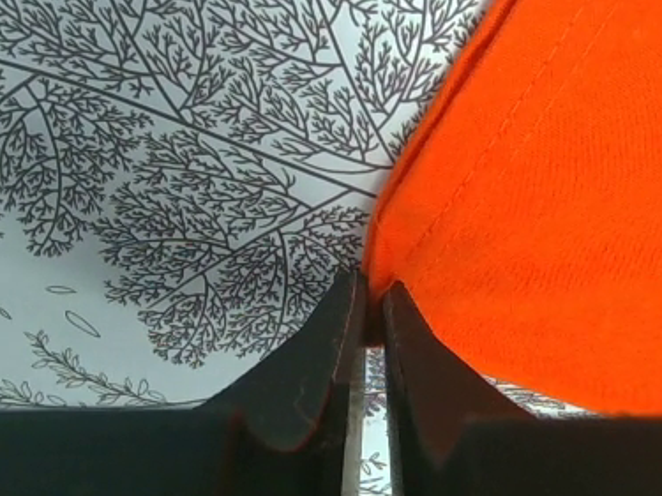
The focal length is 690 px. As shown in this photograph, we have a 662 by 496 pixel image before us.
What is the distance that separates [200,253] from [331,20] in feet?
0.183

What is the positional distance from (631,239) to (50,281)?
12.3 cm

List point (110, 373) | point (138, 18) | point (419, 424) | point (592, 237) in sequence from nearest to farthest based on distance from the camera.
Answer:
point (419, 424) < point (138, 18) < point (592, 237) < point (110, 373)

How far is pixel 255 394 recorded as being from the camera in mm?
86

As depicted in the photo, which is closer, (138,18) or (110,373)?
(138,18)

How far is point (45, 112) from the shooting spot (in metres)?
0.130

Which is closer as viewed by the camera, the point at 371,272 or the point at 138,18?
the point at 138,18

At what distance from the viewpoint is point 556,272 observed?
0.147m

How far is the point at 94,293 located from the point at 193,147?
42mm

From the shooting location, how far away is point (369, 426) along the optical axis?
174mm

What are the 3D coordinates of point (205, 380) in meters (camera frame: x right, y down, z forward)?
(-0.029, 0.031, 0.165)

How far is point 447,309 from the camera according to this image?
0.499 feet

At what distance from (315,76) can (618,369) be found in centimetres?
10.1

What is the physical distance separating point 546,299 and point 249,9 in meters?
0.087

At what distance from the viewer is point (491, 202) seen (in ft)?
0.452

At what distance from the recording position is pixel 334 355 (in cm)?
10.2

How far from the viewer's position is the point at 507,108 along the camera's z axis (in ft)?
0.419

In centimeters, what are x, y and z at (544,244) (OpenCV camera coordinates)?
(4.5, -0.1, 14.3)

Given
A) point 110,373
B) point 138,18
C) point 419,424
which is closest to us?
point 419,424

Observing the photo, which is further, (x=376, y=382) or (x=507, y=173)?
(x=376, y=382)

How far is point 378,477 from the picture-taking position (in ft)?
0.604

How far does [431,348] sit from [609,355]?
0.259 ft

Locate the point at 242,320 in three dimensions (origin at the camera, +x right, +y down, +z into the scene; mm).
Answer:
(-19, 16, 156)
